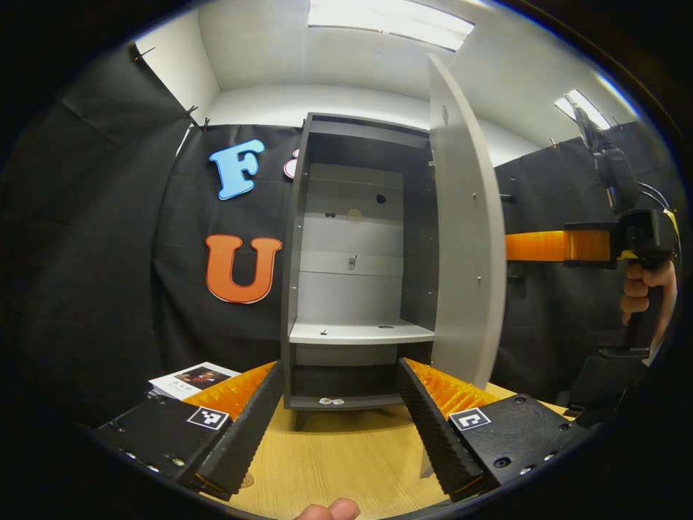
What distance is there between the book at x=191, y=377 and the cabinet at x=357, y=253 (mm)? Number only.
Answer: 752
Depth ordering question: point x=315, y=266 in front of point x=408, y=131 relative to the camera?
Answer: no
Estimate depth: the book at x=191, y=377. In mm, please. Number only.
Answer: 485
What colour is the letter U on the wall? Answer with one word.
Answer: Orange
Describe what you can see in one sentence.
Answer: A tall grey cabinet with its door open stands in front of black curtains with large letters on them, with gripper jaws in the foreground and a hand holding another device on the right.
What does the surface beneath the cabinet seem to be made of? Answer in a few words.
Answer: Light-coloured wood or wood-effect material
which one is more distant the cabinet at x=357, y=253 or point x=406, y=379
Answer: cabinet at x=357, y=253
